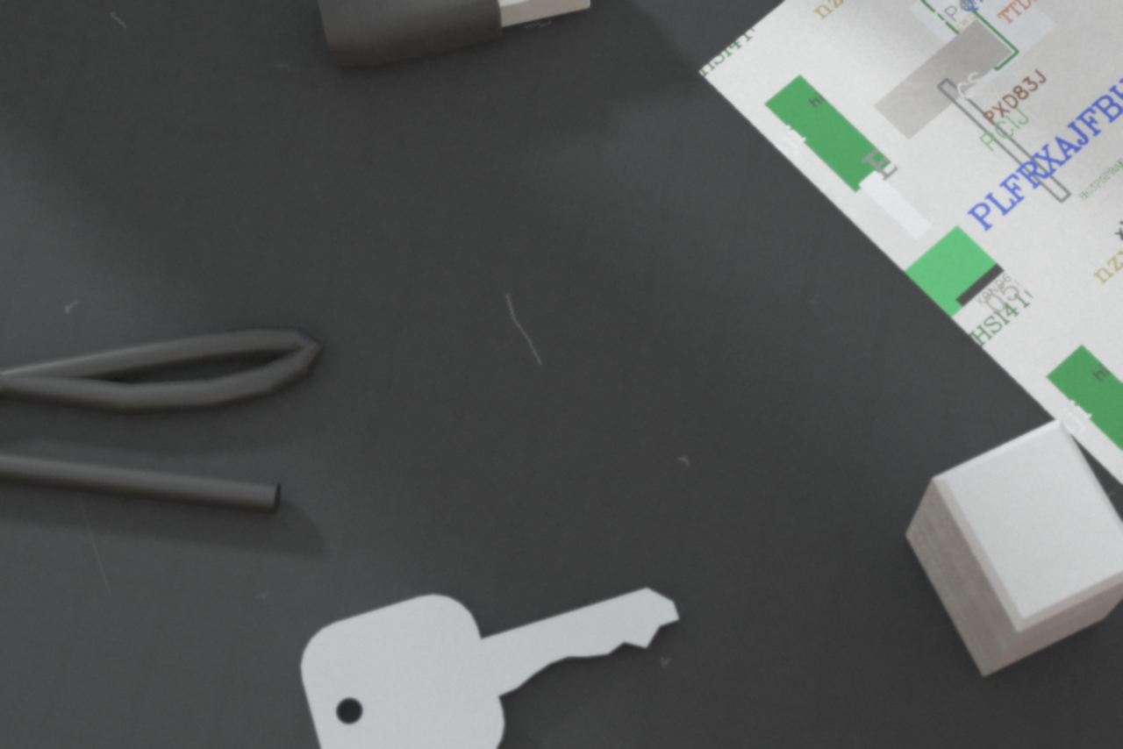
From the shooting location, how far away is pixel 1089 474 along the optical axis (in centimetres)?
29.7

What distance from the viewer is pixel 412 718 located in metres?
0.315

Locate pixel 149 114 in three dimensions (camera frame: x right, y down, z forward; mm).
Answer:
(-67, -42, 353)

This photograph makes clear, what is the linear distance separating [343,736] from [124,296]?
0.080 m

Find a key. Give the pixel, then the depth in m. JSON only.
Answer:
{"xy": [451, 670], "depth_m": 0.317}

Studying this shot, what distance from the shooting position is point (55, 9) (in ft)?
1.180

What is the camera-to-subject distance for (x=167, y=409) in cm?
33.2

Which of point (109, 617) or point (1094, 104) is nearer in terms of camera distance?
point (109, 617)

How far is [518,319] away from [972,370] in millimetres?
71

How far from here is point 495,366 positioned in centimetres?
33.7

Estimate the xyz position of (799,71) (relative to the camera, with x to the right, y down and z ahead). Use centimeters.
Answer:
(3.9, -4.9, 35.3)

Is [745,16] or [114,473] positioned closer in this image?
[114,473]

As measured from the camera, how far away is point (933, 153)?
13.67 inches

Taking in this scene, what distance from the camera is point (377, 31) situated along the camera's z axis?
13.55 inches

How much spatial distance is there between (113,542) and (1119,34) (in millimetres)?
180

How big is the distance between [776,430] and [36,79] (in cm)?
13.4

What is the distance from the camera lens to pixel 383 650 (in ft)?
1.044
